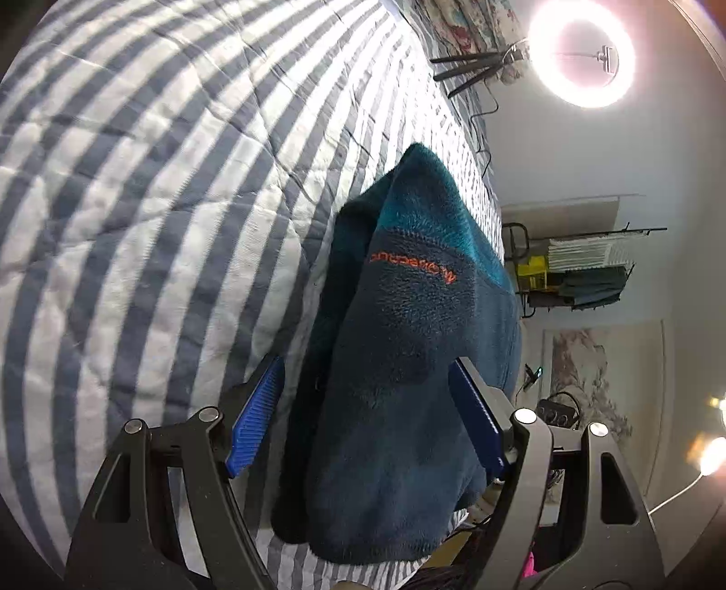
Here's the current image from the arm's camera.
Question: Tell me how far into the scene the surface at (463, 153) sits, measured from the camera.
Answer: 0.461 metres

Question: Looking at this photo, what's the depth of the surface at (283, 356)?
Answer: 0.123 metres

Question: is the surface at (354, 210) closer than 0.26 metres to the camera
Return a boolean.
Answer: True

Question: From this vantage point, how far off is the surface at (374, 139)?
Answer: 0.201 metres

